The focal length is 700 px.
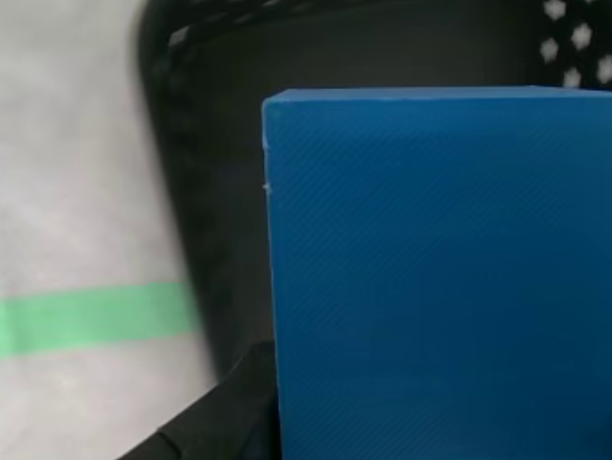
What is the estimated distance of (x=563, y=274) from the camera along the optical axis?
0.245 feet

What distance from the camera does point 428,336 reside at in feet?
0.254

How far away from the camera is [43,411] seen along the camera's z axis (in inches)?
9.43

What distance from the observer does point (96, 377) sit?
0.788 ft

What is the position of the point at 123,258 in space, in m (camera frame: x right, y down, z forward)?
(-0.061, 0.010, 0.238)

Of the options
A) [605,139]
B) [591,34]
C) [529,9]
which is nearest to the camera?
[605,139]

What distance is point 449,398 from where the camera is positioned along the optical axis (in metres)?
0.079

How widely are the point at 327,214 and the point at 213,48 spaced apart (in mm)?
172

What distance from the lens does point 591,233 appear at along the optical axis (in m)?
0.074

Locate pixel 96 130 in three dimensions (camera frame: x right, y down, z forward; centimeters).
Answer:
(-6.8, -3.2, 23.6)

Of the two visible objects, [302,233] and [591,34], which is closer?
[302,233]

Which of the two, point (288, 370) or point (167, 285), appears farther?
point (167, 285)

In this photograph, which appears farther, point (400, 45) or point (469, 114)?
point (400, 45)

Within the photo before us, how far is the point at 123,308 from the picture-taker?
0.785ft

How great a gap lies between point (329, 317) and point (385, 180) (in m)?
0.017

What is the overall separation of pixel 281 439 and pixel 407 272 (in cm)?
2.5

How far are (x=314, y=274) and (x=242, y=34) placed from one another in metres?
0.174

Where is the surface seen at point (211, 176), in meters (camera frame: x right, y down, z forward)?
(-0.031, -0.018, 0.236)

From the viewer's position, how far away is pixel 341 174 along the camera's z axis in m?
0.074

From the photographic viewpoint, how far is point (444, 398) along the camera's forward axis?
7.9cm

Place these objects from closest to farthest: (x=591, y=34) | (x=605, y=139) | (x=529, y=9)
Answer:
(x=605, y=139) → (x=591, y=34) → (x=529, y=9)

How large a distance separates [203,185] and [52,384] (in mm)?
86

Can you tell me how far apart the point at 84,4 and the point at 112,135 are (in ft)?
0.140
